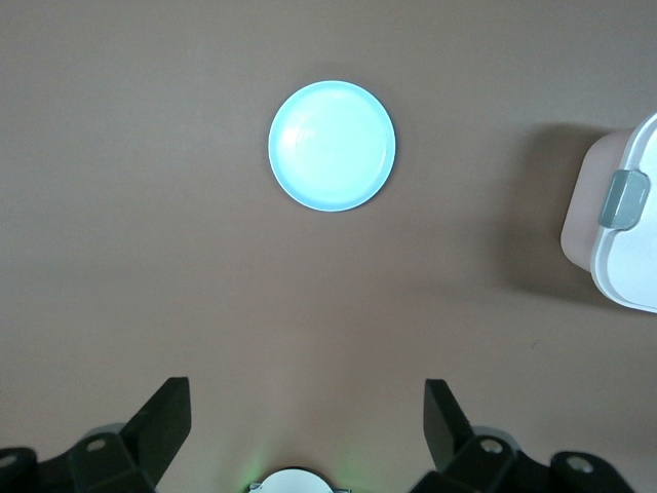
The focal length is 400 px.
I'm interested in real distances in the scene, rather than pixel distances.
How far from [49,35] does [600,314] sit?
37.04 inches

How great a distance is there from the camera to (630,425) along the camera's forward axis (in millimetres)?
657

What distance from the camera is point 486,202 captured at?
598mm

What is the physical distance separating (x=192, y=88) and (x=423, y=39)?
1.125 feet

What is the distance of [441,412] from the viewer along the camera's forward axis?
125mm

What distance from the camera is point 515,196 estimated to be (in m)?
0.593

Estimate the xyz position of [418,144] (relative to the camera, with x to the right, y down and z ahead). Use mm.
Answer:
(128, -157, 586)

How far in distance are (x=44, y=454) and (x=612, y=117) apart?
111.3cm

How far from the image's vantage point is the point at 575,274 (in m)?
0.611

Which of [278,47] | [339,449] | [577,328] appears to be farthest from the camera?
[339,449]

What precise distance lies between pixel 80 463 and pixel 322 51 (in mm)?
582

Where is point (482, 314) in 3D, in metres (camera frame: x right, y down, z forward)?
(0.241, 0.102, 0.634)

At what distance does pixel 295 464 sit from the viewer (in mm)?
714

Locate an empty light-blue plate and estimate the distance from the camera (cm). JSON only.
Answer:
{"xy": [333, 147], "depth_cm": 58.8}

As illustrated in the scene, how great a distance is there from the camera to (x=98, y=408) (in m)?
0.714

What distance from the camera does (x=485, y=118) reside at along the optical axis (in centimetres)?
57.3

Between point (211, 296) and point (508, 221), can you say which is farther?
point (211, 296)

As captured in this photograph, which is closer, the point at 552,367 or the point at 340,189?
the point at 340,189
